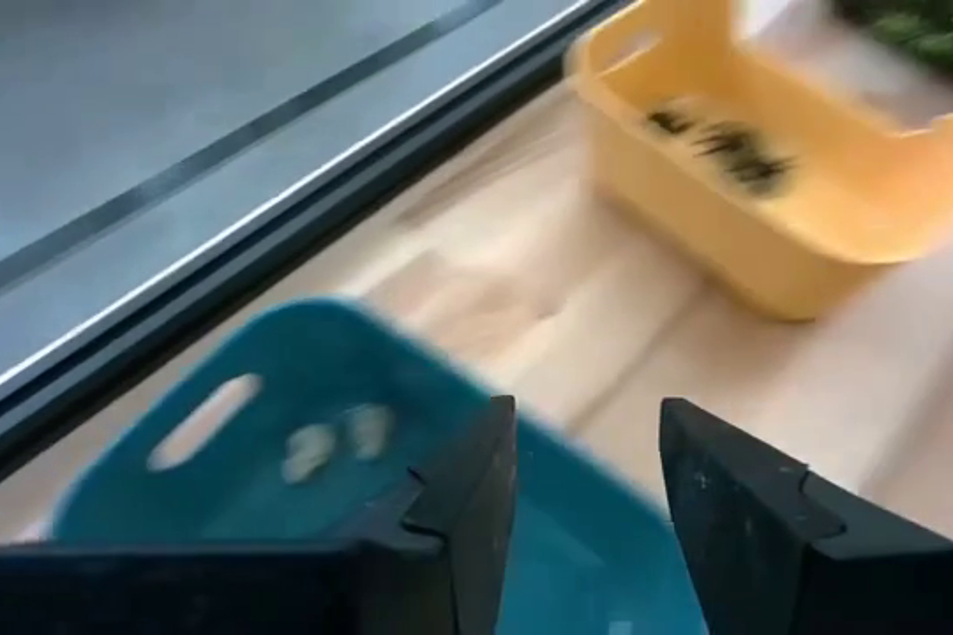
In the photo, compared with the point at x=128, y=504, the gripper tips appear higher.
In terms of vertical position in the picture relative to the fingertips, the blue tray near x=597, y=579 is further down.
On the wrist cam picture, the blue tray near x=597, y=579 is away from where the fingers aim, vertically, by 8.8 centimetres down.
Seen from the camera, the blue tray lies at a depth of 18.8 centimetres.
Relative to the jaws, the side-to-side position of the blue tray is 0.9 centimetres right.
